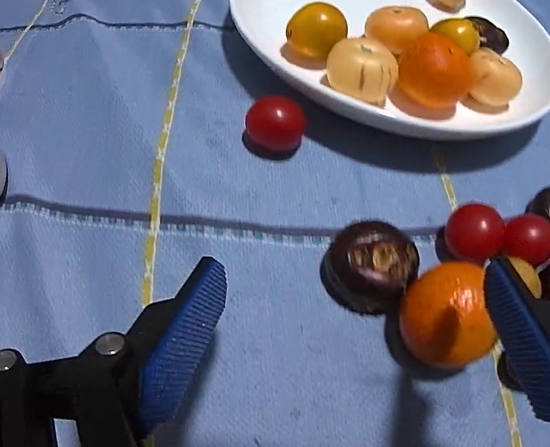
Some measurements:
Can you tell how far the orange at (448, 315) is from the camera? Roughly 5.4 in.
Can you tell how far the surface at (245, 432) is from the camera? Roughly 5.9 in.
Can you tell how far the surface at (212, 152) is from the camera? Roughly 8.4 in.
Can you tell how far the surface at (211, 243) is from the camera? Roughly 7.4 in.
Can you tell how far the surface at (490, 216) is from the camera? Roughly 6.7 in.
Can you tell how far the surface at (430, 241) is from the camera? Roughly 7.6 in.
